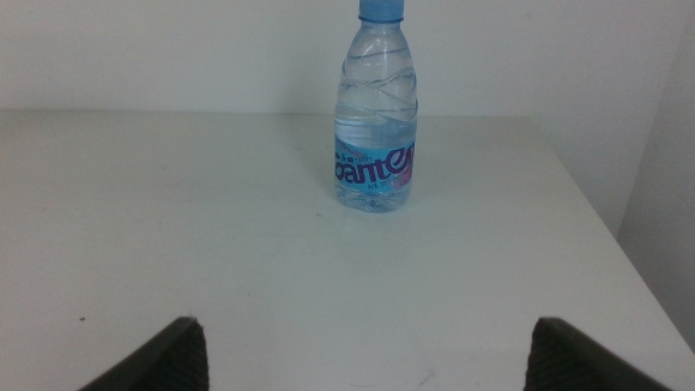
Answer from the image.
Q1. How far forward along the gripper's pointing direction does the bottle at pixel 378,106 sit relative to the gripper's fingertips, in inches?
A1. Roughly 12.2 in.

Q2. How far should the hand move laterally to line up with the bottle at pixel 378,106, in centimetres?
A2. 1.9 cm to the right.

